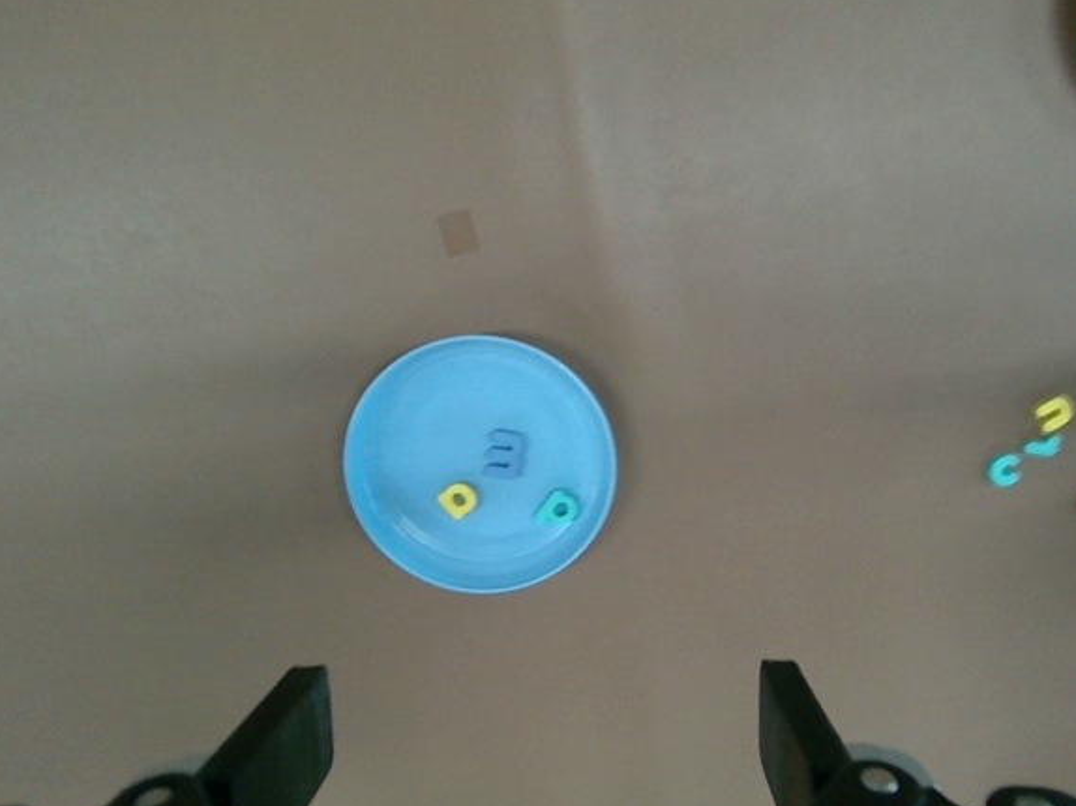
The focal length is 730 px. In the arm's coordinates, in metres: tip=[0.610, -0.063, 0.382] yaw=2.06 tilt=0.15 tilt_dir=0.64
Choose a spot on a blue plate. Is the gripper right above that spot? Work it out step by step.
Blue plate: pixel (486, 413)
Spot straight below the gripper: (567, 369)
Offset right in the image ≈ -0.062 m
Offset up in the image ≈ -0.035 m
Image right, in the arm's axes = (cos(yaw), sin(yaw)) = (cos(2.06), sin(2.06)) = (-0.470, 0.883)
Image up, in the arm's axes = (-sin(yaw), cos(yaw)) = (-0.883, -0.470)
Move = offset right × image right + offset up × image up = -0.062 × (-0.470, 0.883) + (-0.035) × (-0.883, -0.470) = (0.060, -0.038) m
New position = tip + move = (0.610, -0.063) + (0.060, -0.038) = (0.670, -0.101) m
Distance to move = √(0.060² + (-0.038)²) = 0.071 m
Lined up (within 0.02 m)? 0.071 ≥ 0.02, so no
